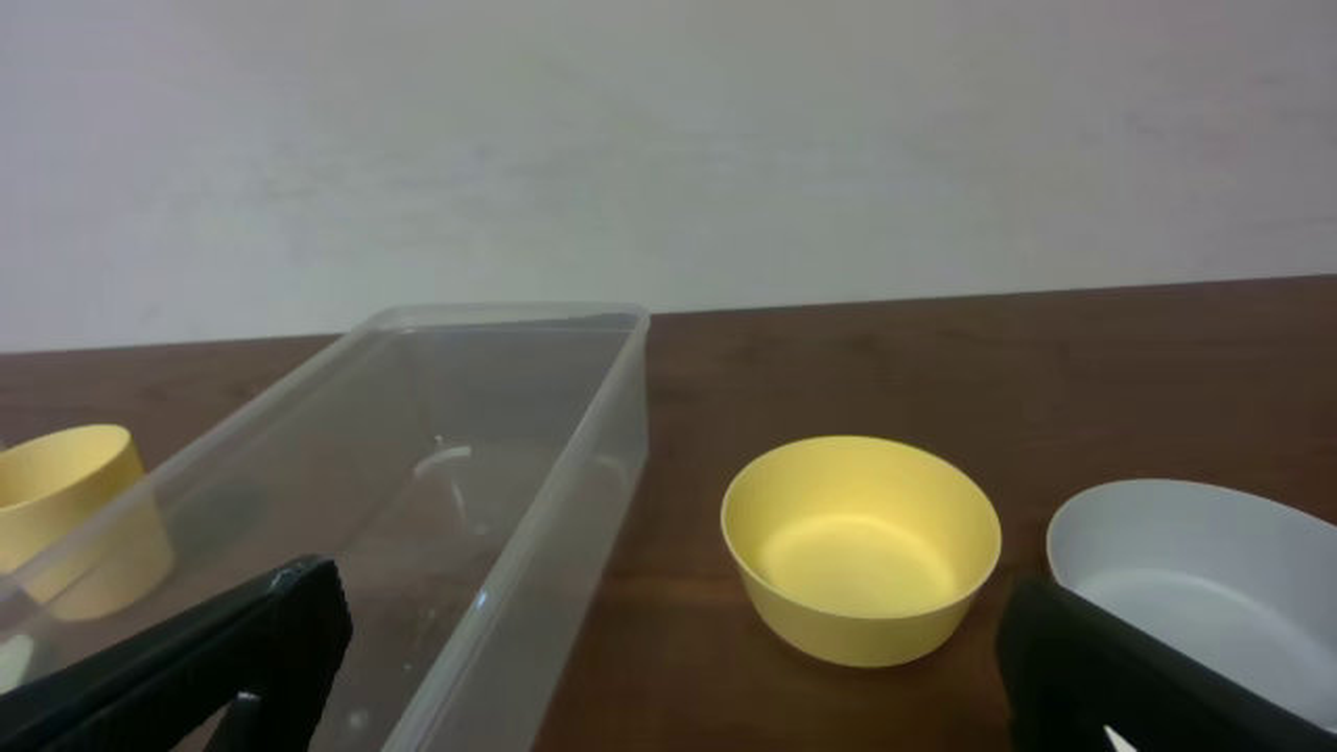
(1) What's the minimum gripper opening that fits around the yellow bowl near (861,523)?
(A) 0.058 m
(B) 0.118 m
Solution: (B)
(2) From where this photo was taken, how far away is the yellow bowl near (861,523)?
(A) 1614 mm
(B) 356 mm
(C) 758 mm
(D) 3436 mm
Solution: (B)
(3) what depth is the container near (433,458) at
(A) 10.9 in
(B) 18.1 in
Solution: (B)
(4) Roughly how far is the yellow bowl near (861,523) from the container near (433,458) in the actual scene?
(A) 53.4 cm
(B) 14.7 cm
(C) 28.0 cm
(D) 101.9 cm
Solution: (C)
